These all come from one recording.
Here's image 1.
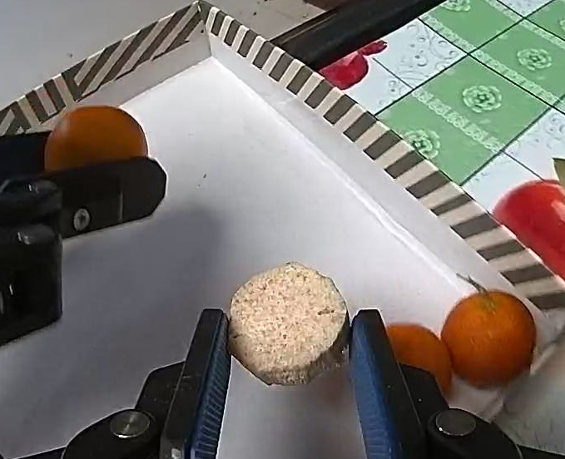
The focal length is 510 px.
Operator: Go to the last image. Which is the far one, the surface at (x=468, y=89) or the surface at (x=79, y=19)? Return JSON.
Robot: {"answer": "surface at (x=79, y=19)"}
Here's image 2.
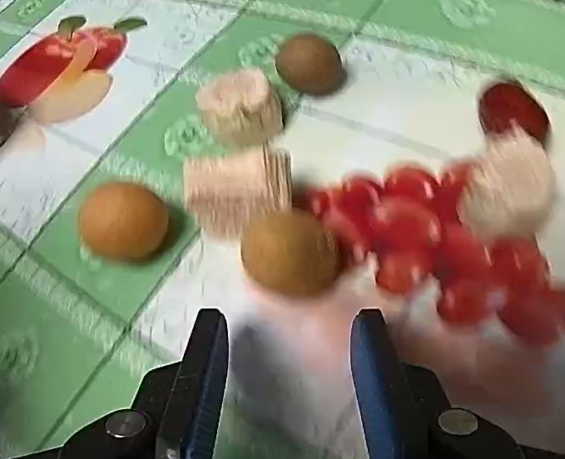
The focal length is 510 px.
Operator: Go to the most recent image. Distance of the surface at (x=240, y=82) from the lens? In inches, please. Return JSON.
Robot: {"answer_in": 6.7}
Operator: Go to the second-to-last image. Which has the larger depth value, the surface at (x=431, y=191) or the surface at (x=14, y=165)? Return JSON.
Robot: {"answer": "surface at (x=431, y=191)"}
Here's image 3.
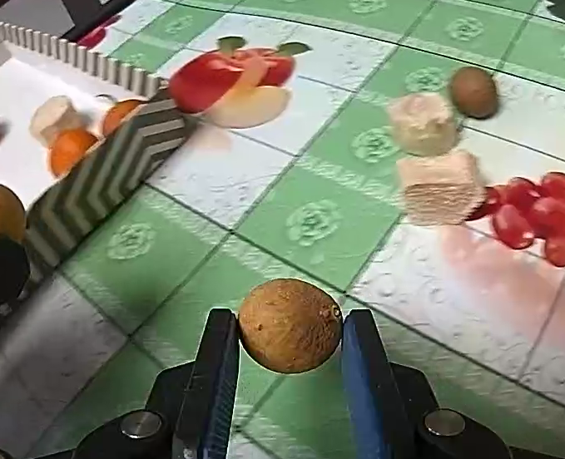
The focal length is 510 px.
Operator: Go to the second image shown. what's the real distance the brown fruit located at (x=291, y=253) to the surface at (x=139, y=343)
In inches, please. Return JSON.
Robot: {"answer_in": 2.2}
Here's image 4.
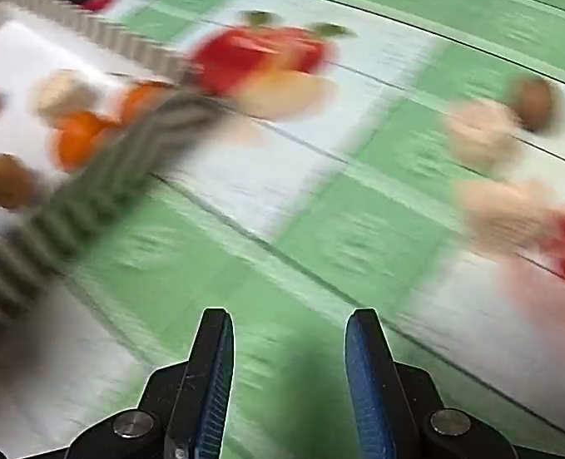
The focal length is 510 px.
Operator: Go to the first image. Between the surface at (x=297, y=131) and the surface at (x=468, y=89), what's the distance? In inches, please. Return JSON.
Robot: {"answer_in": 3.8}
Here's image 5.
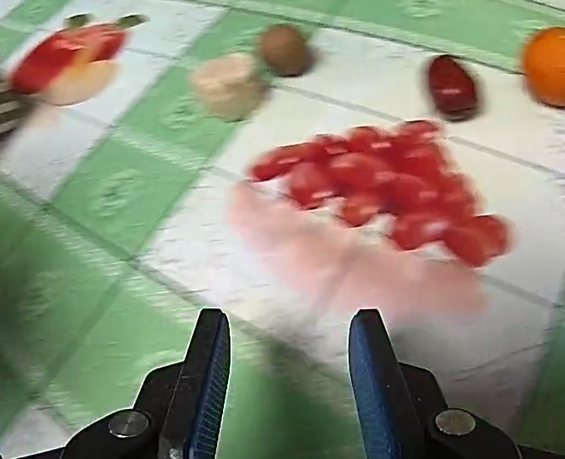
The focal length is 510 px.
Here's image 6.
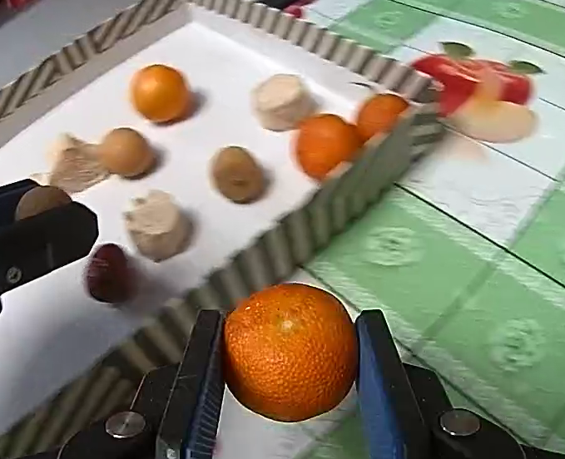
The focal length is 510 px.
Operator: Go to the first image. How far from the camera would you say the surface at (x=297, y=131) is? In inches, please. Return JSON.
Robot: {"answer_in": 9.1}
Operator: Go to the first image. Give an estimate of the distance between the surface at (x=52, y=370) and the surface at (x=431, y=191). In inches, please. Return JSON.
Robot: {"answer_in": 6.2}
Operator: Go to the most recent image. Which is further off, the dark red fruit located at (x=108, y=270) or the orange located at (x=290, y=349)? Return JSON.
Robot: {"answer": "dark red fruit"}
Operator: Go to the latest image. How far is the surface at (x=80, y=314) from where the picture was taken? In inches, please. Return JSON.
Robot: {"answer_in": 8.7}
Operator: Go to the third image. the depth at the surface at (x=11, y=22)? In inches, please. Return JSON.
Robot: {"answer_in": 108.0}
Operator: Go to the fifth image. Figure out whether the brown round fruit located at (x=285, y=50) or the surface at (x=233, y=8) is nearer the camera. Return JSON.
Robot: {"answer": "brown round fruit located at (x=285, y=50)"}
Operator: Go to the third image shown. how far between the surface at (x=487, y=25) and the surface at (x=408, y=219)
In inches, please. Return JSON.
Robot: {"answer_in": 5.7}
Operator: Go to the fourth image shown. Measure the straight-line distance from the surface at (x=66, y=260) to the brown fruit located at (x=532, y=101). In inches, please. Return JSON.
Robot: {"answer_in": 7.8}
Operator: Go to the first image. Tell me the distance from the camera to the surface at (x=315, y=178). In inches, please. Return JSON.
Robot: {"answer_in": 8.6}
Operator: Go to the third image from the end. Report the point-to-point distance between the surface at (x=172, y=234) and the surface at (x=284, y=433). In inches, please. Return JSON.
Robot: {"answer_in": 3.6}
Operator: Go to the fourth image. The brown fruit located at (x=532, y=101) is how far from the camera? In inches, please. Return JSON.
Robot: {"answer_in": 7.2}
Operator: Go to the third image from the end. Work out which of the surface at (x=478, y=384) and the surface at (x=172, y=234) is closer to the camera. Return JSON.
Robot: {"answer": "surface at (x=478, y=384)"}
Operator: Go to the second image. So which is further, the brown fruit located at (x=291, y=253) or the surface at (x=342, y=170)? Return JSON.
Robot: {"answer": "surface at (x=342, y=170)"}
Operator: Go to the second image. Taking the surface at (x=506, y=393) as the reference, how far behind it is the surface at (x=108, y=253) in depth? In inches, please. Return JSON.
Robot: {"answer_in": 1.4}
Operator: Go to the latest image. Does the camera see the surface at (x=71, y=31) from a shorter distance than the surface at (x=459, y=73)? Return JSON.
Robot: {"answer": false}
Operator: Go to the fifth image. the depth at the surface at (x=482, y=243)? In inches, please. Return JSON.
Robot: {"answer_in": 6.2}
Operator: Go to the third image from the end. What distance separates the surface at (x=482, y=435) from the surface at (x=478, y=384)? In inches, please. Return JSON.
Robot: {"answer_in": 3.1}
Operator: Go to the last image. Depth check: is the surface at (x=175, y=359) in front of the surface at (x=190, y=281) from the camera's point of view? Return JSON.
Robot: {"answer": true}
